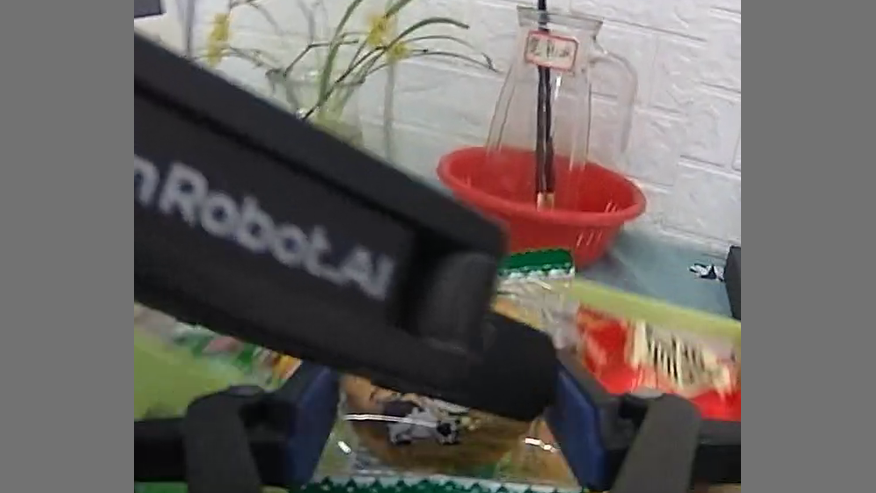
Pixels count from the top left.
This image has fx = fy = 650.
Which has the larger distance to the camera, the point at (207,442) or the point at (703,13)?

The point at (703,13).

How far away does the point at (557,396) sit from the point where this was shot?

Roughly 12.0 cm.

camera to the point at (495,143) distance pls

Roughly 61.2 cm.

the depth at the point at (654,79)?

Roughly 60.4 cm.

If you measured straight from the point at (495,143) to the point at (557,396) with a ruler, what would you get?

Roughly 50.9 cm.

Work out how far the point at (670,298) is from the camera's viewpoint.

Roughly 53.5 cm.

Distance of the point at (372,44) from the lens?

Roughly 56.6 cm.

